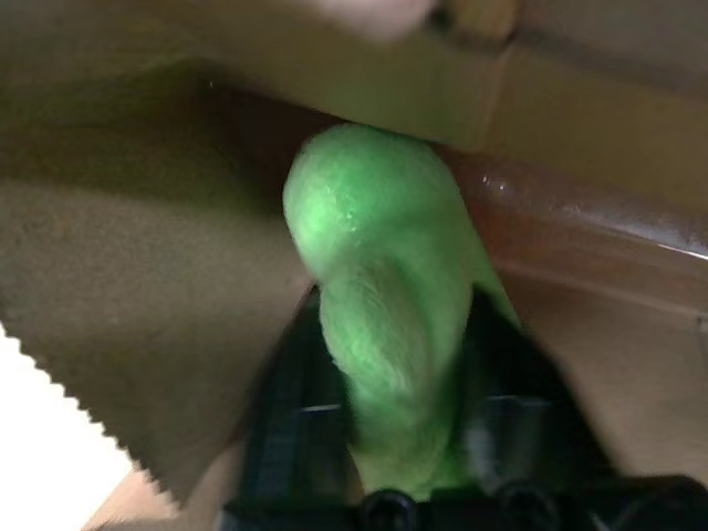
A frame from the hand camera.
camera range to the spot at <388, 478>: 0.08m.
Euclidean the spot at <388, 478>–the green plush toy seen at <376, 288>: 0.03m.
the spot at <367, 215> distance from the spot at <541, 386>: 0.04m.
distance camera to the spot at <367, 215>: 0.08m.
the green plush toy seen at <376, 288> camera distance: 0.07m.
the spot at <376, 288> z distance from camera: 0.07m.
